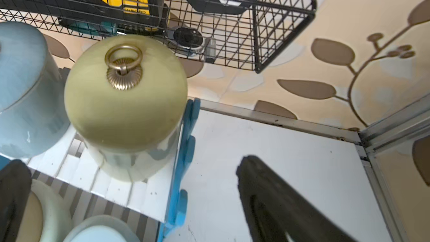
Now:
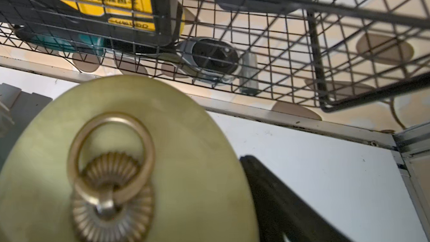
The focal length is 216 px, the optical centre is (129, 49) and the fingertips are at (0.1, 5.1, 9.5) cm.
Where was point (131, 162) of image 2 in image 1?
[131, 59]
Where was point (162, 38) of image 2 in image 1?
[154, 20]
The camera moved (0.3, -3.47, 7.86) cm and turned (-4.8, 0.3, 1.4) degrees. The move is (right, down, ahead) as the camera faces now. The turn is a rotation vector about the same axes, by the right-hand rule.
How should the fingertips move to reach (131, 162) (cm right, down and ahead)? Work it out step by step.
In image 1: (131, 59)
Lens distortion: small
With the camera's turn undone = (131, 59) rotated by (4.8, -0.3, -1.4) degrees = (130, 41)
Parallax in y = 41 - 162 = -121 px
Pixels from centre = 41 - 49 = -8 px
Depth = (focal length * move down - pixels from centre * move ahead) / parallax = (216 * (-3.47) - (-8) * 7.86) / (-121) = (-749.52 - (-62.88)) / (-121) = -686.64 / (-121) = 5.7 cm
Right of the camera ~ 0.0 cm
Down from the camera ~ 2.8 cm
Offset = (right, down, depth) - fingertips = (0.0, 2.8, 5.7) - (0.1, 5.1, 9.5) = (-0.1, -2.3, -3.8) cm
Between the fingers? no
